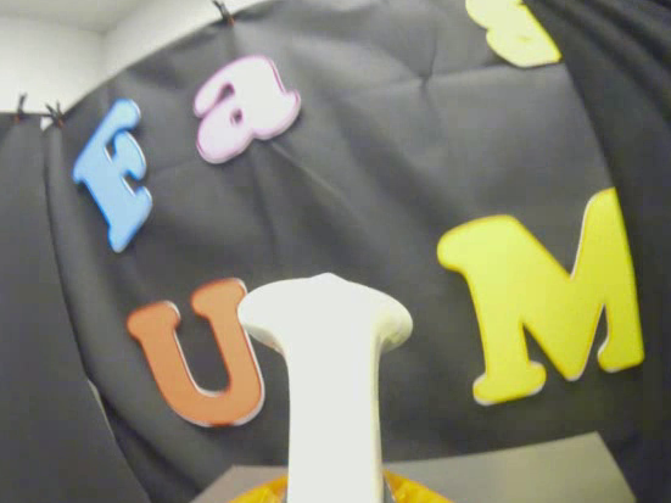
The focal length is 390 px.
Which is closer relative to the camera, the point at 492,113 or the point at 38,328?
the point at 492,113

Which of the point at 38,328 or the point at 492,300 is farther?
the point at 38,328

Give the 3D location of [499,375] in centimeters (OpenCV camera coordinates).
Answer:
(24.3, 20.1, 51.3)

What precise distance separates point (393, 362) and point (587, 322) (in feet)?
0.999

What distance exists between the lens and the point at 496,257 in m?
0.522

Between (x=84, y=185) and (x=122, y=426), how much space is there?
0.632 m

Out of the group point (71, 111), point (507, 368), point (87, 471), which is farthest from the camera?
point (71, 111)

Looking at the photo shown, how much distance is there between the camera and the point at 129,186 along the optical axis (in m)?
0.703

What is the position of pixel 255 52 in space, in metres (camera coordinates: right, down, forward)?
(-0.153, -0.453, 0.658)

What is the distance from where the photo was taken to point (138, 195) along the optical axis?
695mm

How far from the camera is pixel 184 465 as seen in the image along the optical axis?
653mm

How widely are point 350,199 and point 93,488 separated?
0.844 metres

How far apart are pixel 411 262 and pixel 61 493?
84.7cm

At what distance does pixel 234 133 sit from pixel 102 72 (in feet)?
1.949

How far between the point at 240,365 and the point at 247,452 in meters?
0.208

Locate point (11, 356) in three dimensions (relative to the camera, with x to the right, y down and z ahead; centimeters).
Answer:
(-64.1, 19.2, 54.3)

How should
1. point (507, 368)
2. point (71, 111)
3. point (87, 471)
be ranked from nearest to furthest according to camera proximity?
point (507, 368), point (87, 471), point (71, 111)

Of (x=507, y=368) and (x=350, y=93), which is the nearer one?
(x=507, y=368)

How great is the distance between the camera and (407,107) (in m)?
0.583

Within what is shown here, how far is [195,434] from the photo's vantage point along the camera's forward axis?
675 mm

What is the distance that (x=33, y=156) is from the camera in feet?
2.394

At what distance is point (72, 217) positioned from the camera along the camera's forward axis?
2.422 ft

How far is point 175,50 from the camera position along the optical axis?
701 millimetres
